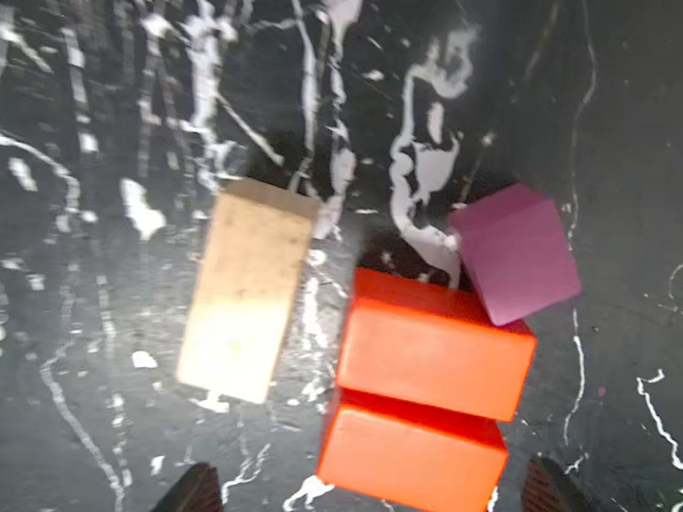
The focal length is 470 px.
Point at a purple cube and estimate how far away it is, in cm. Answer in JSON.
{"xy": [517, 254], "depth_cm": 13.8}
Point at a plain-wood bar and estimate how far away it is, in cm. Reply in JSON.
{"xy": [244, 297], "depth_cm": 14.0}
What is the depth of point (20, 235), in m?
0.162
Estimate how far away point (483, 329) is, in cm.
14.3
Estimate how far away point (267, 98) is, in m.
0.156
